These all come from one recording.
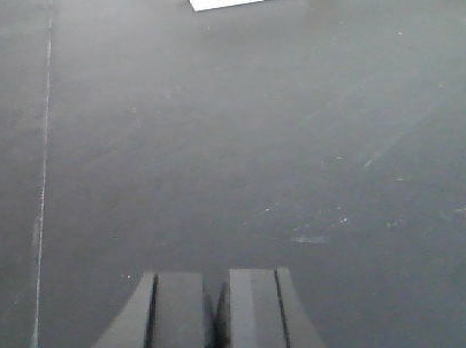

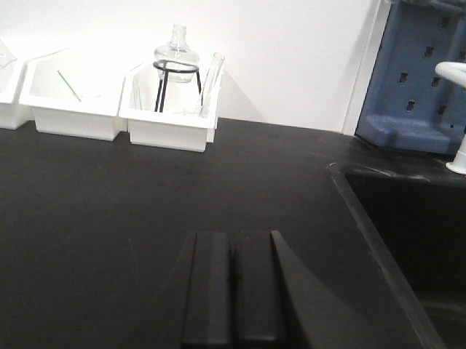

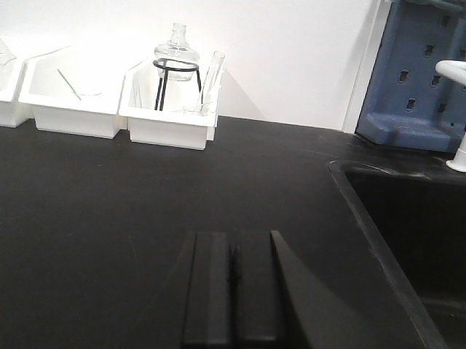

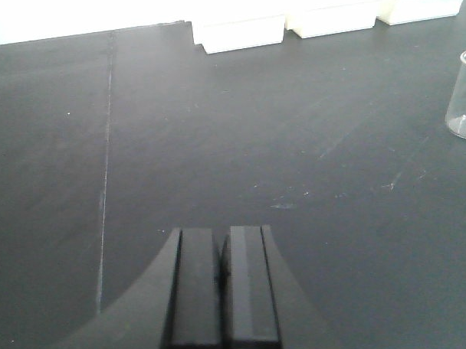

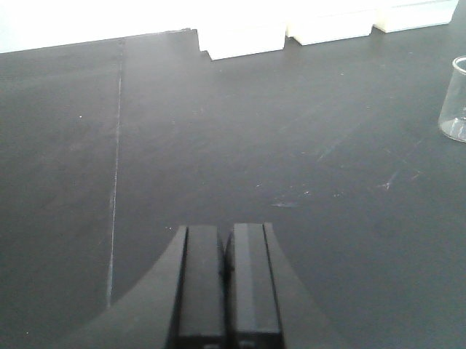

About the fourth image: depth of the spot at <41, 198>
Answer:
Roughly 34.8 cm.
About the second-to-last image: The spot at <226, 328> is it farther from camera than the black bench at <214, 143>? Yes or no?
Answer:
no
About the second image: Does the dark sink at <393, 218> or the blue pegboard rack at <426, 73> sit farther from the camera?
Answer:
The more distant is the blue pegboard rack.
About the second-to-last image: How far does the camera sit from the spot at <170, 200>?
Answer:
The depth is 33.9 cm.
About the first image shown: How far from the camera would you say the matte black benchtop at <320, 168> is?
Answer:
I'd estimate 37.7 cm.
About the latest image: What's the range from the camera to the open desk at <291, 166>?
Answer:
Around 36.5 cm.
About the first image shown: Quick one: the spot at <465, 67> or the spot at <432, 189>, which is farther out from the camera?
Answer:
The spot at <465, 67>, it's more distant.
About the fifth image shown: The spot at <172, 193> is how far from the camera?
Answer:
34.6 cm, roughly.
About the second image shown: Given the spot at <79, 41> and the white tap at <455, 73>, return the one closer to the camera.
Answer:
The closer one is the white tap at <455, 73>.
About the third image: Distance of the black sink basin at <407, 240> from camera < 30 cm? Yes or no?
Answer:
no
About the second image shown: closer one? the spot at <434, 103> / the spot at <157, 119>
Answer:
It looks like the spot at <157, 119> is nearer.
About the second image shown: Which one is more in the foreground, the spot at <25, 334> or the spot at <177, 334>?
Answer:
The spot at <177, 334> is nearer the lens.
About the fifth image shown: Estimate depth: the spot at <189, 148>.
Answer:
Roughly 40.4 cm.
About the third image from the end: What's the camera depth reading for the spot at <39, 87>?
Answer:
Around 60.1 cm.
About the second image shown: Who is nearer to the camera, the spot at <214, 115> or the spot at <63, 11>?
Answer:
The spot at <214, 115>, it seems.
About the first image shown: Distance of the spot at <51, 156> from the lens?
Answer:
Its depth is about 40.5 cm.
